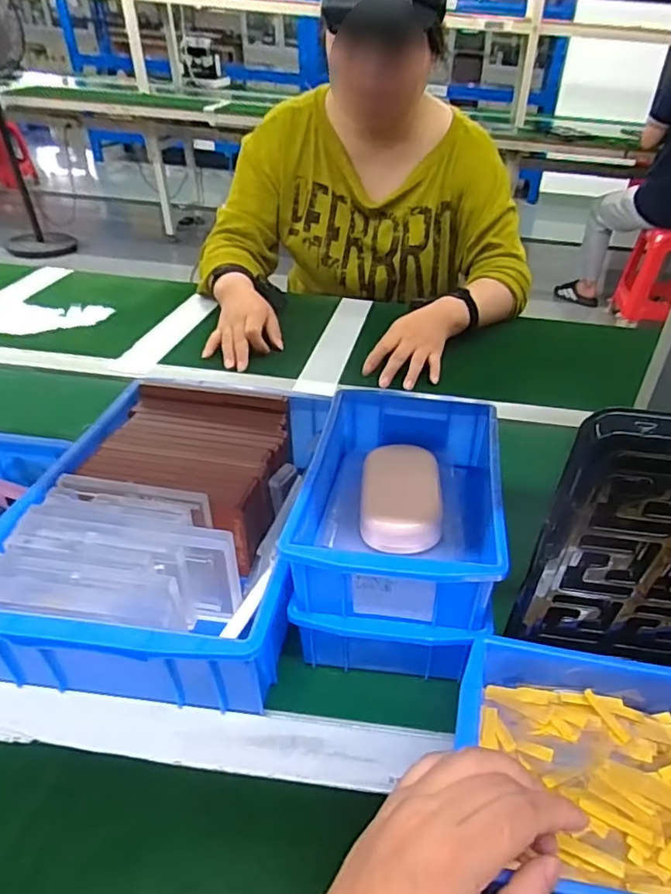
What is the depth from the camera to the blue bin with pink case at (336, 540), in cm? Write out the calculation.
Opposite edges: (396, 392), (396, 620)
True size across the view ≈ 16.3 cm
Size in the image = 620 - 392 = 228 px
Focal length ≈ 570 px
Distance = focal length * true size / size in the image = 570 * 16.3 / 228 = 40.8 cm
